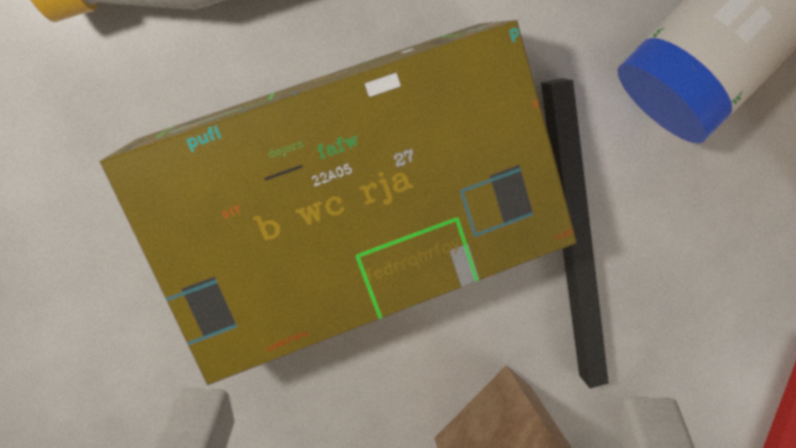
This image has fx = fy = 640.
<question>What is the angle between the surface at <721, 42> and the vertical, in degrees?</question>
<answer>64</answer>
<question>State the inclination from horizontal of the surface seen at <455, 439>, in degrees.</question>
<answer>90</answer>
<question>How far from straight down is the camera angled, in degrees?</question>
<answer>18</answer>
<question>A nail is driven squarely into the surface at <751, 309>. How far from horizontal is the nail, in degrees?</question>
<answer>90</answer>
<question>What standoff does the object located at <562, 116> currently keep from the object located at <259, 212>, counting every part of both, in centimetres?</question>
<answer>1.2</answer>
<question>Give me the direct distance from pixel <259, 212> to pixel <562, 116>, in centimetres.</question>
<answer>13.3</answer>
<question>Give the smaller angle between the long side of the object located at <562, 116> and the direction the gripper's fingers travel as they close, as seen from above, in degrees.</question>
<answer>79</answer>
